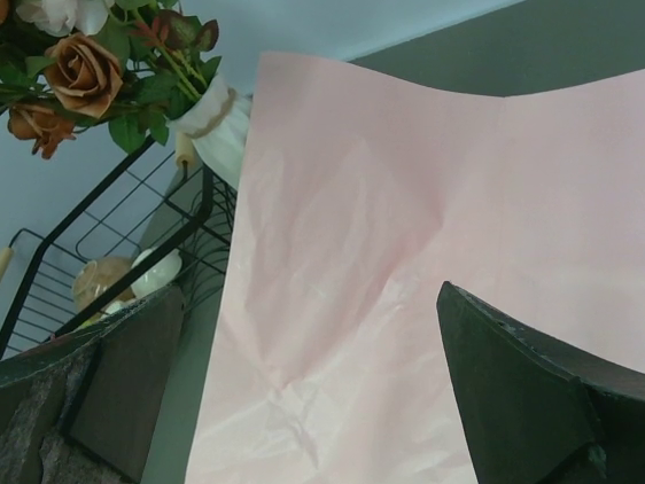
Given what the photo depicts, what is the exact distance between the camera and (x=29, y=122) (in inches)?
12.20

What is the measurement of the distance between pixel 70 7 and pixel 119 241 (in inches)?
25.62

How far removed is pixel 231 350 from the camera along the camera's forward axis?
448 mm

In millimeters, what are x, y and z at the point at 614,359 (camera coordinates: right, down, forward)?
(209, 84, 320)

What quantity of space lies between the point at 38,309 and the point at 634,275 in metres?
0.835

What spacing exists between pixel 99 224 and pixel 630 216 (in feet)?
2.663

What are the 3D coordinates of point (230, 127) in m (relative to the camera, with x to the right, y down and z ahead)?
(-0.086, -0.107, 0.418)

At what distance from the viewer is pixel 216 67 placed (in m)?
0.392

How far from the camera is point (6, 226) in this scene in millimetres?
753

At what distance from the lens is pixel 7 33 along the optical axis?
0.918ft

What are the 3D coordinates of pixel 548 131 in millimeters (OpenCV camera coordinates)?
(227, -112, 448)

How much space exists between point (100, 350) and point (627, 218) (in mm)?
402

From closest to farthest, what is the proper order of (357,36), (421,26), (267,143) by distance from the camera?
(267,143) → (421,26) → (357,36)

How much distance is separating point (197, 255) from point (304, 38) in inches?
16.52

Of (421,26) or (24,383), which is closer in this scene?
(24,383)

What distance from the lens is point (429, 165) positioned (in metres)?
0.476

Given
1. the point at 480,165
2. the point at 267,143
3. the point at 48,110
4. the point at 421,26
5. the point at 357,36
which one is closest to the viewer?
the point at 48,110

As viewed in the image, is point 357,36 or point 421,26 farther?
point 357,36

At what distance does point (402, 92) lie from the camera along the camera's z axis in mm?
479

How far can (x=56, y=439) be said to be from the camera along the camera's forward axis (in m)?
0.077

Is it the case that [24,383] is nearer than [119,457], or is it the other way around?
[24,383]

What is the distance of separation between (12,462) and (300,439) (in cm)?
39.6

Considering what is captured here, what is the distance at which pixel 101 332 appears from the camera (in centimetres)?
9.9
